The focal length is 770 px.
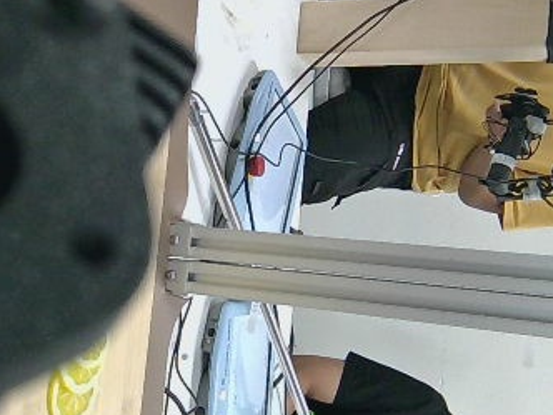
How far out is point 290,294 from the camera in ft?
2.182

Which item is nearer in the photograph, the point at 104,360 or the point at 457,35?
the point at 104,360

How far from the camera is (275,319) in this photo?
115.3 cm

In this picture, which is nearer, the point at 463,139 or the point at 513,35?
the point at 513,35

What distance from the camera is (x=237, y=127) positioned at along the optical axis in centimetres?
111.4

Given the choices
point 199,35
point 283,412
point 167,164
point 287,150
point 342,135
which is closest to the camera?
point 167,164

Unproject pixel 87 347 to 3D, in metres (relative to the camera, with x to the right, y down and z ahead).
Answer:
(-0.033, 0.024, 0.132)

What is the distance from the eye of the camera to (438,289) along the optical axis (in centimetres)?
62.7

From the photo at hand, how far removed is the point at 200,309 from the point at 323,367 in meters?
0.693

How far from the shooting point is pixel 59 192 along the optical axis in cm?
13.2

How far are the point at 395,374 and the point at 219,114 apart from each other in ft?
2.809

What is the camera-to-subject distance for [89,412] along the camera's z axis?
22.44 inches

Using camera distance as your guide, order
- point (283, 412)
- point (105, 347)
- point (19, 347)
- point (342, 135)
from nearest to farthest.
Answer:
point (19, 347) → point (105, 347) → point (283, 412) → point (342, 135)

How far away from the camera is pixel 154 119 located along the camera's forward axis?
0.438 feet

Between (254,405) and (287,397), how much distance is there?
0.221m

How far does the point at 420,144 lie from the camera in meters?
1.716

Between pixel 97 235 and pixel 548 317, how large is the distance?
0.525 meters

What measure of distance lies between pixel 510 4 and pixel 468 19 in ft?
0.209

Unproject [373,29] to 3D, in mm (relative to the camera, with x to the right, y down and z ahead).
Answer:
(162, -300, 1323)

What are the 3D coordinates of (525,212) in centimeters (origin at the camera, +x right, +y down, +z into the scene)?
(50.8, 1.0, 165.9)

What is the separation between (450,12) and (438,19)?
2.0 cm

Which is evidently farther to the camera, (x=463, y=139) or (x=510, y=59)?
(x=463, y=139)

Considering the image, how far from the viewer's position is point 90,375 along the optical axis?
1.826ft
